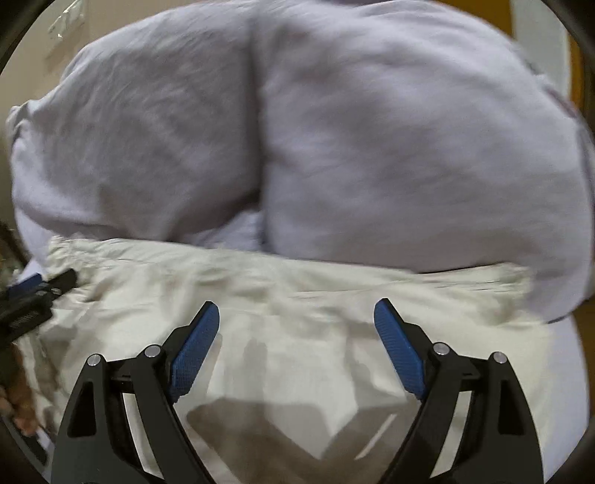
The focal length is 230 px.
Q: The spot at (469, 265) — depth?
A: 15.1 centimeters
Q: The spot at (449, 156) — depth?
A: 11.4 centimeters
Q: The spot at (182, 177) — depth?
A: 19.6 centimeters
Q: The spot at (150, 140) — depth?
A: 16.7 centimeters
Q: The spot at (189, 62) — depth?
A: 14.0 centimeters
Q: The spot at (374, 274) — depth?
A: 17.9 centimeters
